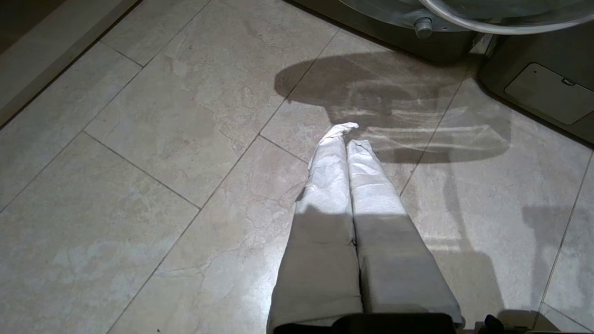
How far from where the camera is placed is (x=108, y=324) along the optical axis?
65.0cm

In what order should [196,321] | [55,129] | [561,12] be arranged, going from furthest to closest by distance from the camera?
[55,129] > [196,321] > [561,12]

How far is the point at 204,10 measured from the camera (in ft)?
2.994

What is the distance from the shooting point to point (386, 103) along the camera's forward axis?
808 mm

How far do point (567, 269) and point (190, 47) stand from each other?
98.1 centimetres

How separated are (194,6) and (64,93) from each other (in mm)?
383

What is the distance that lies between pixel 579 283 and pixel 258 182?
68.1 centimetres

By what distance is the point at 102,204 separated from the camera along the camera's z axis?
73.0 cm

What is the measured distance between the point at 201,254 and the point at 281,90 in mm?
409

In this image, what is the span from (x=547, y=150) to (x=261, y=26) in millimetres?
755

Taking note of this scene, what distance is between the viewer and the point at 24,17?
850 mm

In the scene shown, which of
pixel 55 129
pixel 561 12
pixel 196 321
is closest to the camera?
pixel 561 12

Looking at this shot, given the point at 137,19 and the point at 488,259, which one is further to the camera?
the point at 137,19

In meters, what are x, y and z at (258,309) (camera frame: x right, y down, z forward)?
(-0.072, 0.269, 0.654)

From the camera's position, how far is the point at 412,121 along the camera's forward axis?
790mm

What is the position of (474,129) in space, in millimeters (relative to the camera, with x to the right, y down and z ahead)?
(412, -88, 780)

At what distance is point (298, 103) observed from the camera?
2.664 feet

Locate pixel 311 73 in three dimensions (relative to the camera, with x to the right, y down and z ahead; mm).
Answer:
(34, -229, 840)

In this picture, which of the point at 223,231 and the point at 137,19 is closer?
the point at 223,231

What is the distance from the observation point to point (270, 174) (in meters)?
0.749

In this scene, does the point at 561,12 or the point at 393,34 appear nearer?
the point at 561,12

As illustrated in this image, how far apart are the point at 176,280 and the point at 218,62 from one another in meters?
0.512

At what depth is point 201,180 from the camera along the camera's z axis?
2.450ft
